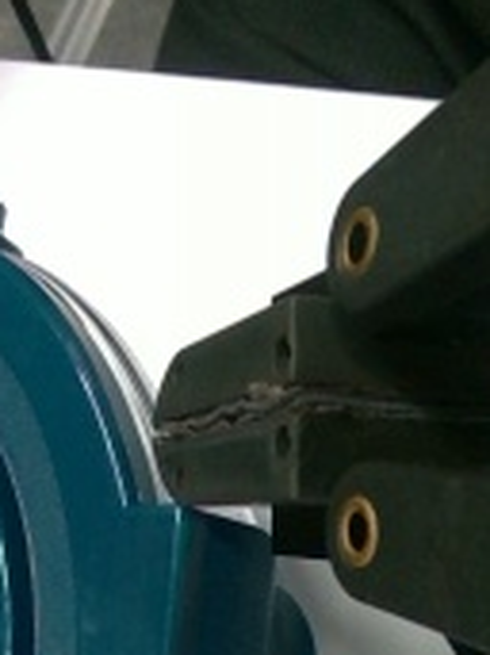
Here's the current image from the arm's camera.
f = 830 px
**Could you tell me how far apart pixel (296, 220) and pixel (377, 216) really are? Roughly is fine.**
approximately 11 cm

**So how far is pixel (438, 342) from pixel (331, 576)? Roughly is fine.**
approximately 8 cm

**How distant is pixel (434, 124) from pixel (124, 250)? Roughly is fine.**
approximately 15 cm

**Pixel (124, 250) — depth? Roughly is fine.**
approximately 21 cm

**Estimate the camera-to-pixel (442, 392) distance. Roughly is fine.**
approximately 8 cm

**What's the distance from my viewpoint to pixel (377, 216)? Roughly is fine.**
approximately 7 cm

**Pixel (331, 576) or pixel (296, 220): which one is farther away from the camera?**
pixel (296, 220)

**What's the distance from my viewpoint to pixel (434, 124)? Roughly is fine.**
approximately 7 cm

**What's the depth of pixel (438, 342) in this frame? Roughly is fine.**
approximately 8 cm

